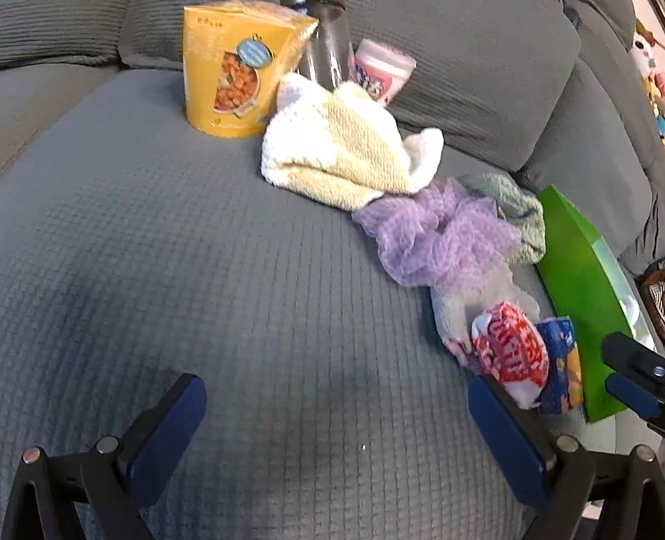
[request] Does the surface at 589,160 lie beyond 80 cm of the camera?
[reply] No
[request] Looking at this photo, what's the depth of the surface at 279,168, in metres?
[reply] 0.207
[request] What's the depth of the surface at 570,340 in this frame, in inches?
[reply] 7.4
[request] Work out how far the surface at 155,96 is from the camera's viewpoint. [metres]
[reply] 0.248
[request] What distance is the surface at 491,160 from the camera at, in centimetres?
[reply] 46.1
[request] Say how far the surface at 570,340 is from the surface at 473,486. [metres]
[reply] 0.134
